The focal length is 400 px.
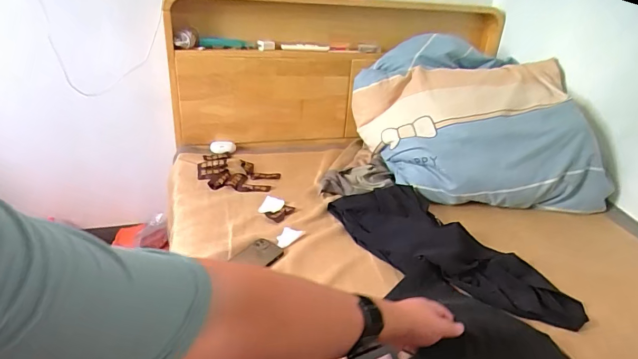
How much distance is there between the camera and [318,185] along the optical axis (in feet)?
3.67

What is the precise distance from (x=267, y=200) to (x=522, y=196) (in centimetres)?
68.1

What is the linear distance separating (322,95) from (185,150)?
48.4 cm

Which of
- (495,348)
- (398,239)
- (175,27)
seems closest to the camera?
(495,348)

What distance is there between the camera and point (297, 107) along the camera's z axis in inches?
52.47

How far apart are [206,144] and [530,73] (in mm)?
1005

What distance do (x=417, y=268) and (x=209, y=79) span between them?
81.3 cm

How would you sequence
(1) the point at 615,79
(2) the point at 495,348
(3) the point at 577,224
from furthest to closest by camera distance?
(1) the point at 615,79
(3) the point at 577,224
(2) the point at 495,348

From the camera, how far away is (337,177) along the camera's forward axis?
114.4 centimetres

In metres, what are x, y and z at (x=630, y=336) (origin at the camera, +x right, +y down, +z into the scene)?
(0.573, 0.287, 0.729)

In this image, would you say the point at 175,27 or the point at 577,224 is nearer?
the point at 577,224

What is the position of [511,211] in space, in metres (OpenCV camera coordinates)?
(0.522, 0.087, 1.076)

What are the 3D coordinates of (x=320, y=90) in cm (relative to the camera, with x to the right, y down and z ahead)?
(0.4, -29.2, 129.7)

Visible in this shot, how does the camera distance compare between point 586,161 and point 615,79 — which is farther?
point 615,79

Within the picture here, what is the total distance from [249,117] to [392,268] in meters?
0.71

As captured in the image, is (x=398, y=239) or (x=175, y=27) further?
(x=175, y=27)

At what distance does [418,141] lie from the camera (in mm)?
1094

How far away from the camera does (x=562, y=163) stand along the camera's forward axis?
1.02 meters

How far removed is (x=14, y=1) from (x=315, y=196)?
949 millimetres

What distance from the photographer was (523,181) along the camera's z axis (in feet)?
3.42

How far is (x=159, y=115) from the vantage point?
4.081 ft

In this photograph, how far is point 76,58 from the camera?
1.40m

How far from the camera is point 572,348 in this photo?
680mm
